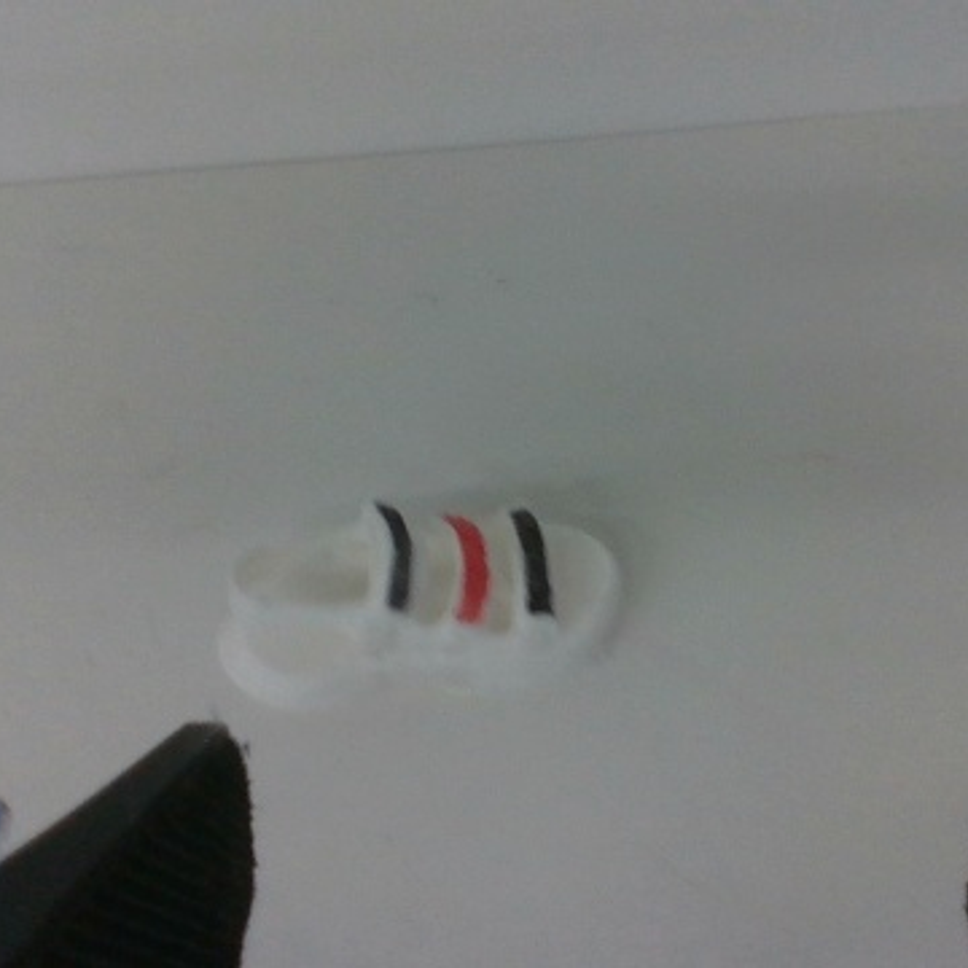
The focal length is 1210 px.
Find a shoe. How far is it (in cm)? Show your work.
Pixel: (420, 606)
Edges: (228, 615), (619, 577)
Size in the image = √((619 − 228)² + (615 − 577)²) = 393 px
Real size ≈ 13.7 cm
Depth = focal length × real size / size in the image = 1210 × 13.7 / 393 = 42.2 cm
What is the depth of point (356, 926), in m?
0.372
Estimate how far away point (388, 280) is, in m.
0.538
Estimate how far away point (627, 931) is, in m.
0.365
